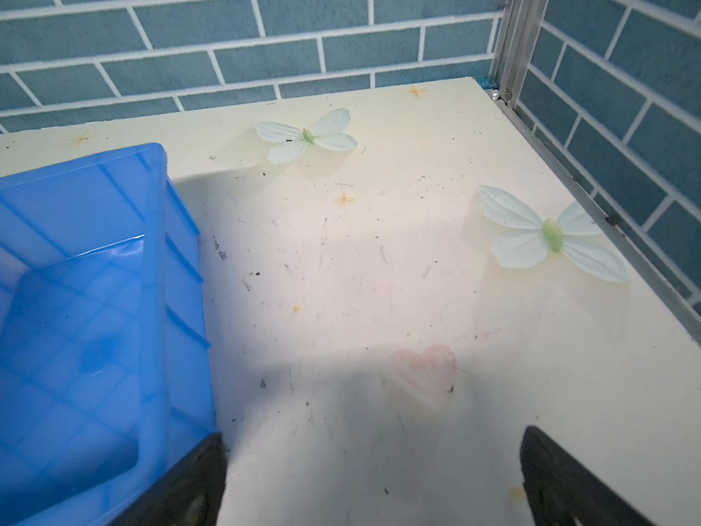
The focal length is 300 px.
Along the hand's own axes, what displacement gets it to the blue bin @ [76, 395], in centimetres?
left 15.6 centimetres, down 3.9 centimetres, forward 5.5 centimetres
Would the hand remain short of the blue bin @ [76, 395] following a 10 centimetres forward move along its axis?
no
